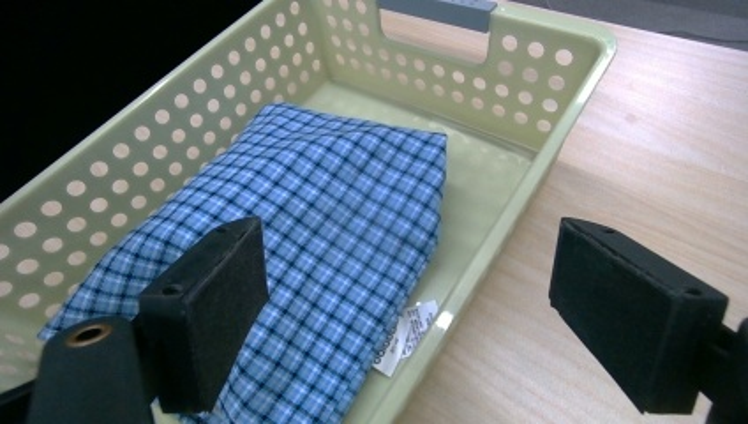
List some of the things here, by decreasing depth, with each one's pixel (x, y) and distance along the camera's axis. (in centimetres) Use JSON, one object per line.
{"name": "green plastic basket", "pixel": [507, 117], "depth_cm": 24.6}
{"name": "blue checkered cloth", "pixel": [348, 209], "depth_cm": 21.1}

